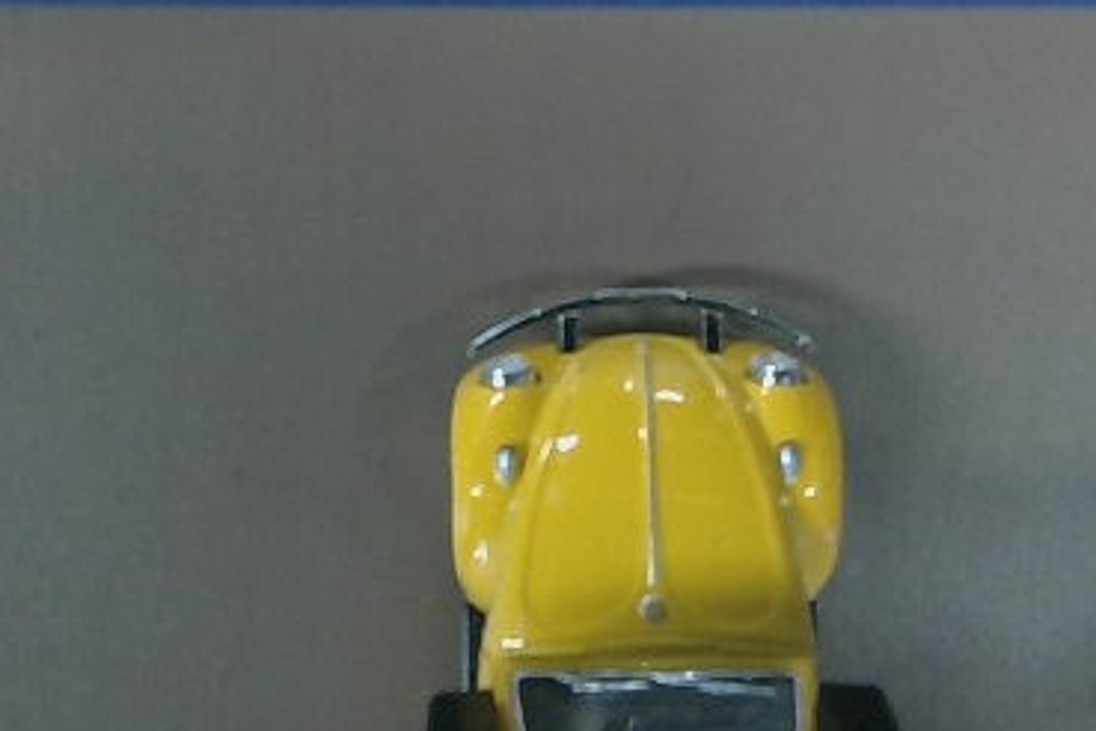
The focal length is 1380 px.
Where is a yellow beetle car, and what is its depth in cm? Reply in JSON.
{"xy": [646, 470], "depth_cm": 15.3}
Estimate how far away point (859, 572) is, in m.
0.19
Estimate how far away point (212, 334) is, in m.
0.19
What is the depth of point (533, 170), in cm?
18.9
